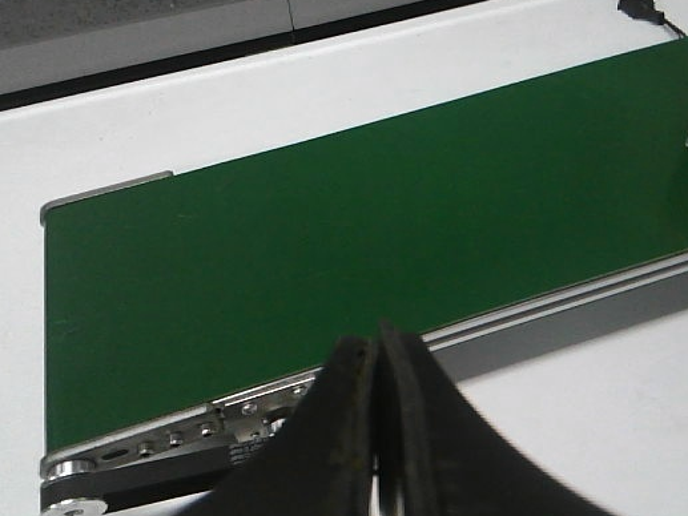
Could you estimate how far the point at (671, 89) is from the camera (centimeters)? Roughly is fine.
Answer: about 39 cm
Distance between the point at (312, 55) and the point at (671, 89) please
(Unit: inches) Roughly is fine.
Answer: about 11 in
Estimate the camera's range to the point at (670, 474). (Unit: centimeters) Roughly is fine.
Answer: about 33 cm
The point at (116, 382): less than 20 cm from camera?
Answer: no
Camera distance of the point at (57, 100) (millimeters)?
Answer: about 549 mm
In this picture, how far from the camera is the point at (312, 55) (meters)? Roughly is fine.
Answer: about 0.55 m
